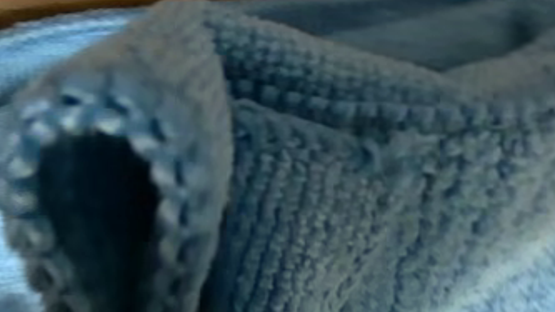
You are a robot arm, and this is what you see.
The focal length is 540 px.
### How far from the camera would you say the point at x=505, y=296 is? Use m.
The camera is 0.123 metres from the point at x=505, y=296.

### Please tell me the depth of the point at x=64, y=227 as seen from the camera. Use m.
The camera is 0.058 metres from the point at x=64, y=227.

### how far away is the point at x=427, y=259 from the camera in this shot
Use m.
Looks like 0.108 metres.

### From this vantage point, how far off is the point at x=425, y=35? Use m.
I'd say 0.125 metres.

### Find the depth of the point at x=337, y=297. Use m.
Estimated at 0.093 metres.

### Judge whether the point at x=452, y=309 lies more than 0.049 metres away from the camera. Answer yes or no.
yes

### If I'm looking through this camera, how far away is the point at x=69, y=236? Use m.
Roughly 0.058 metres.

